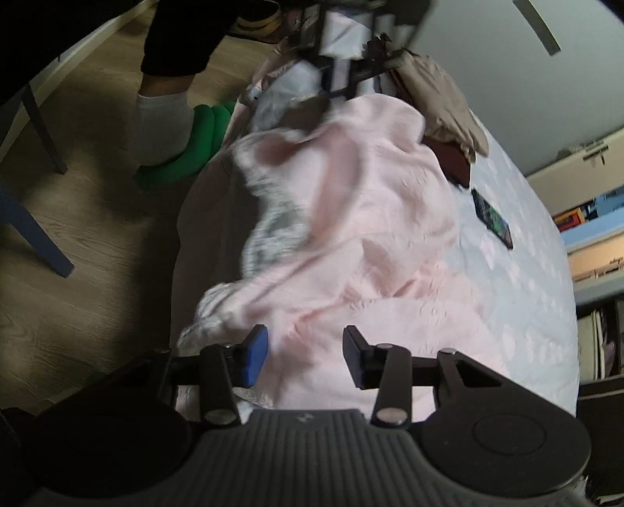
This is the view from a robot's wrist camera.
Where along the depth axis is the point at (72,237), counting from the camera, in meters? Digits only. 0.521
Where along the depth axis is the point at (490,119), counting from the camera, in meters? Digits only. 1.440
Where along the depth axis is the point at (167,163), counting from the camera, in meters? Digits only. 0.464
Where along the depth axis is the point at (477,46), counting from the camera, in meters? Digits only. 1.044
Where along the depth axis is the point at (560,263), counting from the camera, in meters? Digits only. 0.970
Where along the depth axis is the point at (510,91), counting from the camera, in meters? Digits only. 1.201
